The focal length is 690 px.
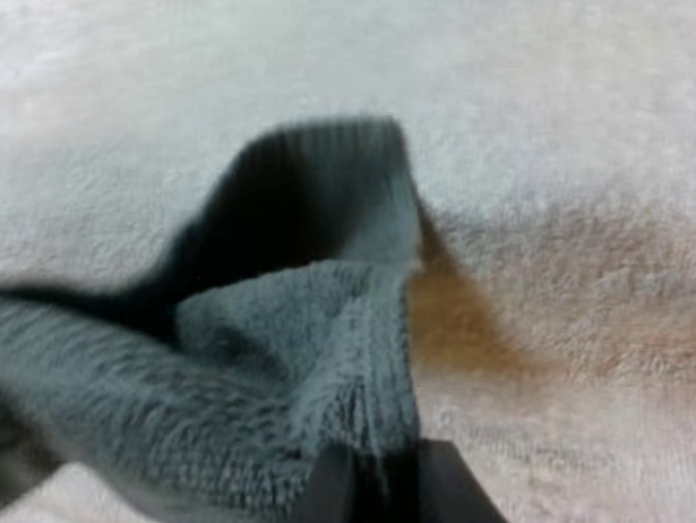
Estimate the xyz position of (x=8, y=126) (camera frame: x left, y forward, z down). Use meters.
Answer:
(0.229, 0.473, -0.091)

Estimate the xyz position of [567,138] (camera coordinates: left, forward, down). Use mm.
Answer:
(-89, 280, -50)

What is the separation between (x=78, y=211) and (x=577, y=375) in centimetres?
31.5

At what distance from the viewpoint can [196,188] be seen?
1.267ft

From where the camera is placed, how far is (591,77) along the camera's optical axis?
0.275m

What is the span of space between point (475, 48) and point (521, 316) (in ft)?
0.386

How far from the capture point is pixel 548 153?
0.284m

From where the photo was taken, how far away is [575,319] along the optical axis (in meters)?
0.278

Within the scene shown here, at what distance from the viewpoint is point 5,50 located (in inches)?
18.74

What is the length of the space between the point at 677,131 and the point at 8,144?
1.356 feet

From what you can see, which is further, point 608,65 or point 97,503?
point 97,503

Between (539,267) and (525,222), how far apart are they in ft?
0.065

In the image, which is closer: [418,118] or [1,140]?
[418,118]

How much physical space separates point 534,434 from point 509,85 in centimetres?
14.7

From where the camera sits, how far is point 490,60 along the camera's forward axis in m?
0.298

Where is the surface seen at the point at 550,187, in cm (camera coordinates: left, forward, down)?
(-8.3, 28.4, -3.0)

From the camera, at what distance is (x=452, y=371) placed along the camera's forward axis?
0.305 meters

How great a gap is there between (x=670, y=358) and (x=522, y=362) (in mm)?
56

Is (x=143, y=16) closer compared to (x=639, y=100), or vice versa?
(x=639, y=100)

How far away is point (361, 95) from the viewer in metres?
0.331

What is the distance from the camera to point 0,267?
1.560 feet
